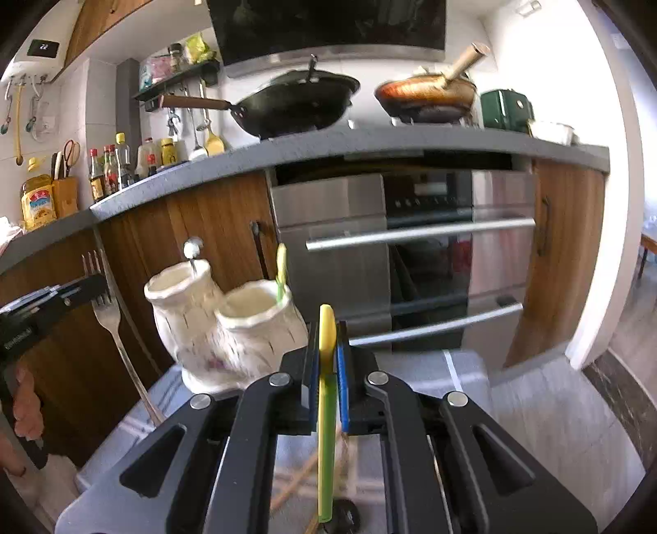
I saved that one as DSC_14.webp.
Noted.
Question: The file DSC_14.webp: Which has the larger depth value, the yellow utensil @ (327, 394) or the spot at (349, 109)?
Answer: The spot at (349, 109)

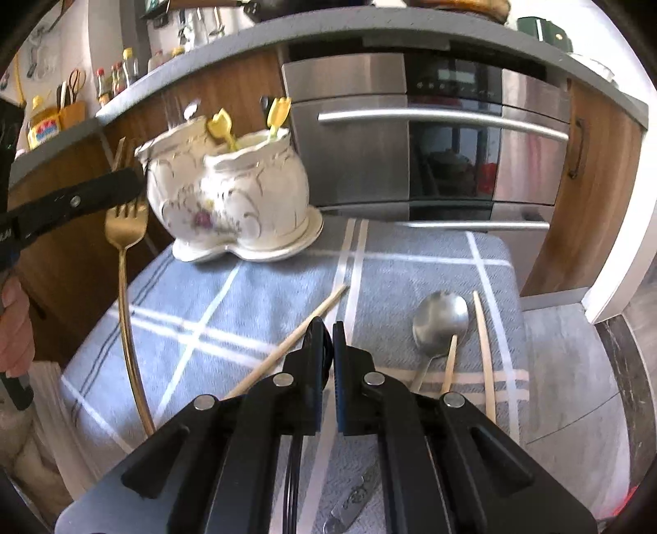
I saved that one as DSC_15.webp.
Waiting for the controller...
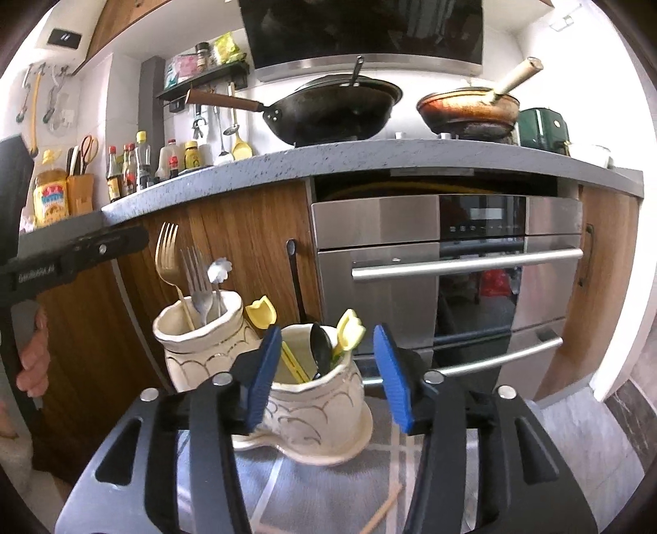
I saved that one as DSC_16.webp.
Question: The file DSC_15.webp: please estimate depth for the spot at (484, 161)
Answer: 15.3 inches

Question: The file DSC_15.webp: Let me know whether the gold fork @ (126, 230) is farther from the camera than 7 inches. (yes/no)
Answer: No

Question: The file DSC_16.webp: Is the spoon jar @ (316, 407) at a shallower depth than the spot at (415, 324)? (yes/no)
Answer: Yes

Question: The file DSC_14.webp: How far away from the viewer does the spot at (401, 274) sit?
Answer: 19.6 inches

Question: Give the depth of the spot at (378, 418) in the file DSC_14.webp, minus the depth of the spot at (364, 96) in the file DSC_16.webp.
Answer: -15.7 inches

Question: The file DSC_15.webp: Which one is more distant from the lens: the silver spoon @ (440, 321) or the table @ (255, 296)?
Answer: The table

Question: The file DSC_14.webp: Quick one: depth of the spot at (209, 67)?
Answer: 27.2 inches

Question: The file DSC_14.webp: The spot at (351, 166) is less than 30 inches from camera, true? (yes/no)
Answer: Yes

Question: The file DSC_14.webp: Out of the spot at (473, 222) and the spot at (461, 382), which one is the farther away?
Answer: The spot at (473, 222)

